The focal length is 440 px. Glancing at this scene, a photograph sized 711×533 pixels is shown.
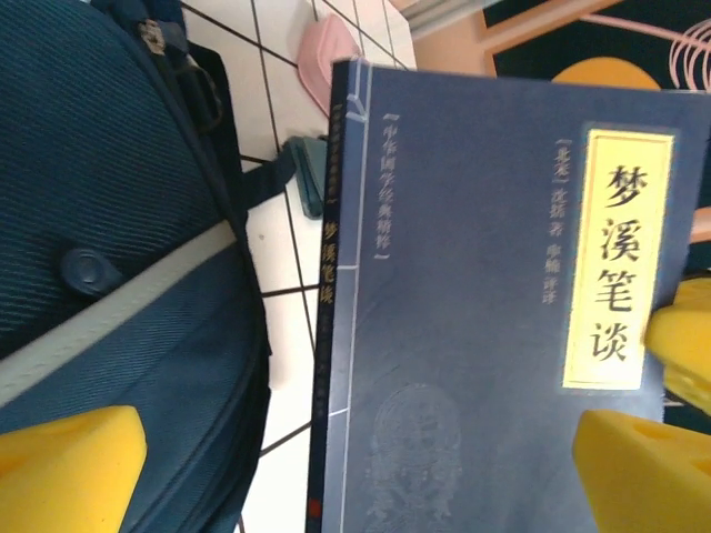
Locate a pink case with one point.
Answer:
(328, 57)

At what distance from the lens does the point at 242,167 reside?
0.313 m

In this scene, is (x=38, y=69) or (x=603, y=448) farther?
(x=38, y=69)

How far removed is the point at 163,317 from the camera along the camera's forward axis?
15.0cm

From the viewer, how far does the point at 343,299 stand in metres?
0.149

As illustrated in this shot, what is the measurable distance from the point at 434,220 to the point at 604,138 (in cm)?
6.6

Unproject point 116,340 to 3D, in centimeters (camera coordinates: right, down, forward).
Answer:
(-7.3, 2.2, 13.4)

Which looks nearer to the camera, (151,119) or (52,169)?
(52,169)

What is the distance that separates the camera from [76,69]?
0.140m

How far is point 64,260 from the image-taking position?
0.424ft

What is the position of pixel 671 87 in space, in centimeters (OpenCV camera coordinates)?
(43.3, -24.8, 59.2)

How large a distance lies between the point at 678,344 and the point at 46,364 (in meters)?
0.201

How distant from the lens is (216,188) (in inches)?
7.18

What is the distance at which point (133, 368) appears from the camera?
13.9 cm

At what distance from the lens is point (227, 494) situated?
180mm

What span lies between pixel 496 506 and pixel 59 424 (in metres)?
0.147

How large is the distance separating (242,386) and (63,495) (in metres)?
0.110

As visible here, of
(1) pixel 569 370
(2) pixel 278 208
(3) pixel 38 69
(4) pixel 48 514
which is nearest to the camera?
(4) pixel 48 514
